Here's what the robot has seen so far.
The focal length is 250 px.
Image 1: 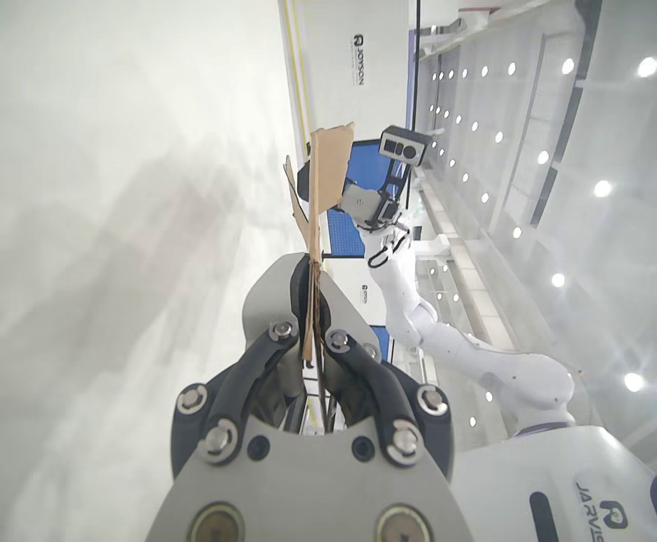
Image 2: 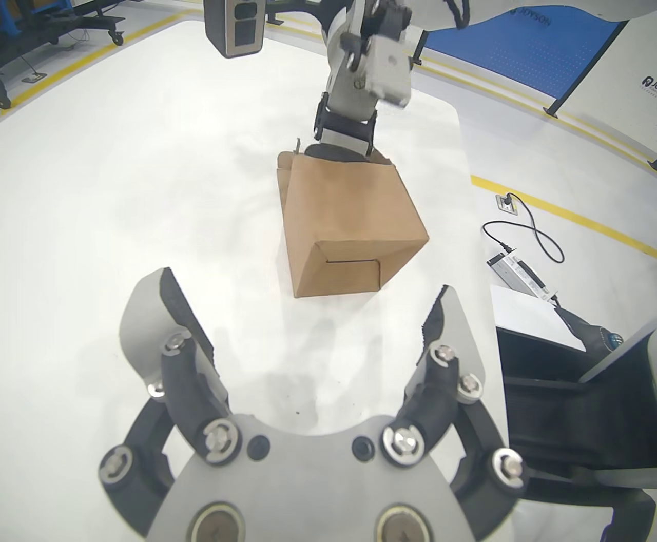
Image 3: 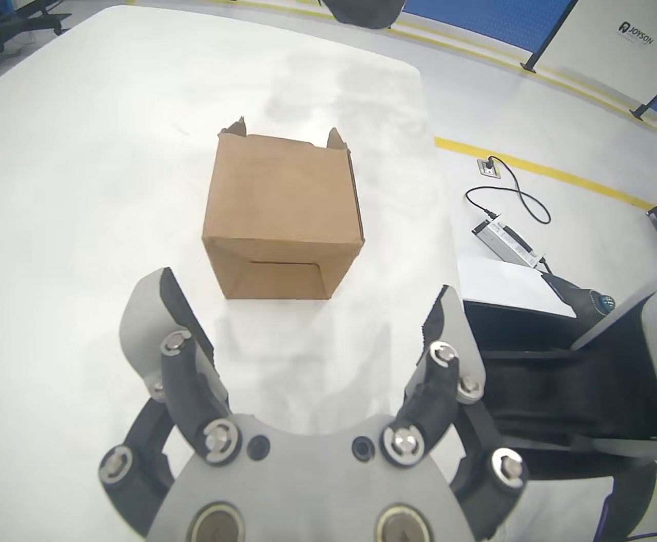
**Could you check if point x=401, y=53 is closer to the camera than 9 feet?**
Yep

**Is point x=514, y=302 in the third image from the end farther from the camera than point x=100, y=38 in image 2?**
Yep

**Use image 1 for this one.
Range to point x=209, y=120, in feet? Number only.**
0.8

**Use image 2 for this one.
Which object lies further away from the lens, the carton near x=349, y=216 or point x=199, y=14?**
point x=199, y=14

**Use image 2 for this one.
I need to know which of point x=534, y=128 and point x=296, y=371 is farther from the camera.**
point x=534, y=128

